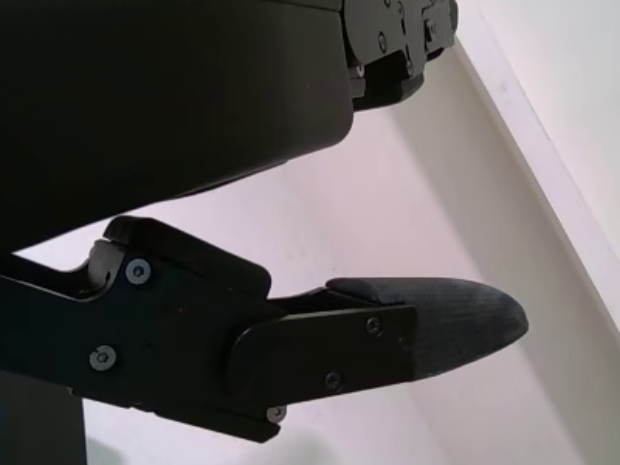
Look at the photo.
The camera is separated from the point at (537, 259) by 553 millimeters.
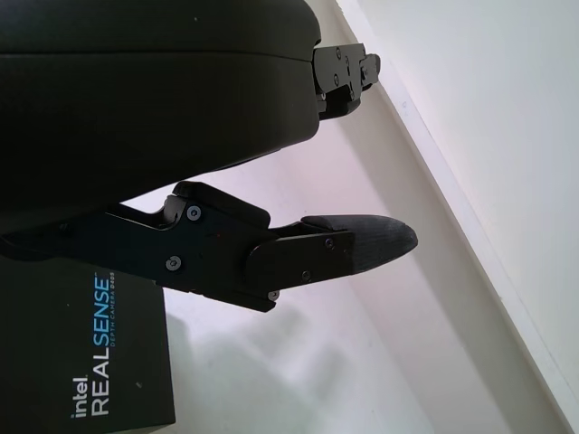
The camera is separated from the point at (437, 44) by 506 millimeters.
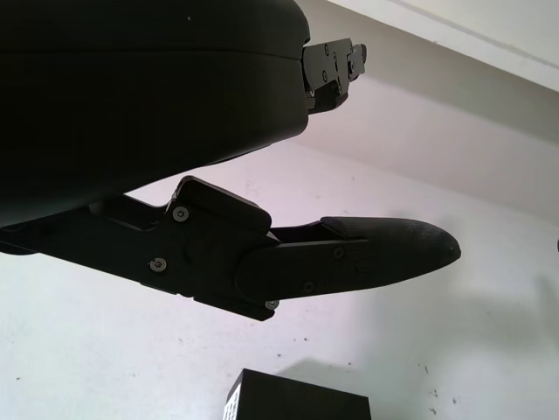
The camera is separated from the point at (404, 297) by 339 millimeters.
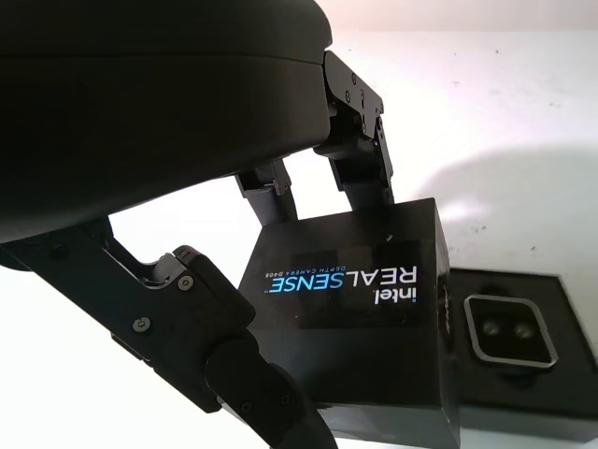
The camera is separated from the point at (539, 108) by 349 millimeters.
